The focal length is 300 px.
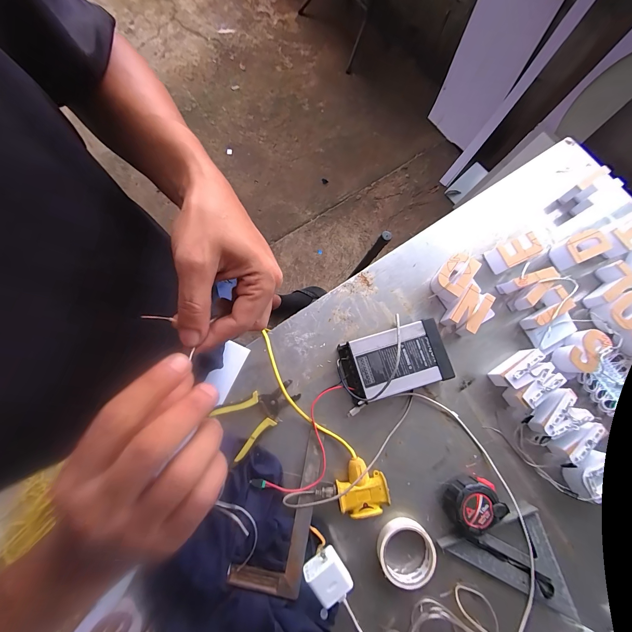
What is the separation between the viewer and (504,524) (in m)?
0.509

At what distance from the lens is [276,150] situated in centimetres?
154.9

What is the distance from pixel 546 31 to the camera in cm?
109.8

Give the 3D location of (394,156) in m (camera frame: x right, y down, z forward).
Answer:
(0.422, -0.862, 1.609)

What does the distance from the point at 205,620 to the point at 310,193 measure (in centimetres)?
150.0

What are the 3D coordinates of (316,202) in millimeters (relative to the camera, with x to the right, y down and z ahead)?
(4, -563, 1486)

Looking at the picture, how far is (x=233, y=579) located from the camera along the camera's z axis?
0.458m

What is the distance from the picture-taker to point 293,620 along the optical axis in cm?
44.2

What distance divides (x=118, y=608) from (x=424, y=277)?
147.7 centimetres

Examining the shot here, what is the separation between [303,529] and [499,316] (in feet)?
1.745

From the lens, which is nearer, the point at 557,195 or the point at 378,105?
the point at 557,195

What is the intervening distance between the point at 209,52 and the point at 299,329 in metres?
2.030

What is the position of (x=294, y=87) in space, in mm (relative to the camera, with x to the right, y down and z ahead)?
(-113, -1228, 1603)

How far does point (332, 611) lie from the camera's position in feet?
1.560

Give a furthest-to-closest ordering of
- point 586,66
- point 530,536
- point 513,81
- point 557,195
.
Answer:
1. point 513,81
2. point 586,66
3. point 557,195
4. point 530,536

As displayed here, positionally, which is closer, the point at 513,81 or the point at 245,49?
the point at 513,81

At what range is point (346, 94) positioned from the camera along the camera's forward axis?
65.28 inches

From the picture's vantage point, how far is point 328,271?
141.0cm

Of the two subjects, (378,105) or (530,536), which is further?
(378,105)

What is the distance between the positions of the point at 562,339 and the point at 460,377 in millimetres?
211

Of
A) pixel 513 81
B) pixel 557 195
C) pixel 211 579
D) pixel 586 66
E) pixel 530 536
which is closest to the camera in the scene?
pixel 211 579

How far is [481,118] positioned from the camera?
4.618ft

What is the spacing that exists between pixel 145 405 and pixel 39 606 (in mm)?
146
